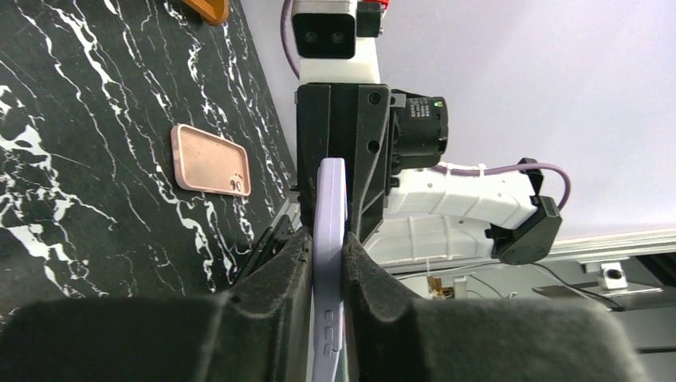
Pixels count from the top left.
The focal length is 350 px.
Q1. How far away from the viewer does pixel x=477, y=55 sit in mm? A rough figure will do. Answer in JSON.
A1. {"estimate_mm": 644}

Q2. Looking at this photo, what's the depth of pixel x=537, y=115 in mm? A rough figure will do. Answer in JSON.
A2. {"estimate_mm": 675}

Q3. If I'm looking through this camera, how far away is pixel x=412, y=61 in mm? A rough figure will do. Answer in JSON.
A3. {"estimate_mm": 666}

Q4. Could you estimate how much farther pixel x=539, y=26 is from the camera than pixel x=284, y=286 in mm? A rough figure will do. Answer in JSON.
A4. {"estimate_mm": 523}

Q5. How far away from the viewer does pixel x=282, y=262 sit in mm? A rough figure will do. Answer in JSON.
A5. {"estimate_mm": 102}

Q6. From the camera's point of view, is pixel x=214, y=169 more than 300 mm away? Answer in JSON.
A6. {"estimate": true}

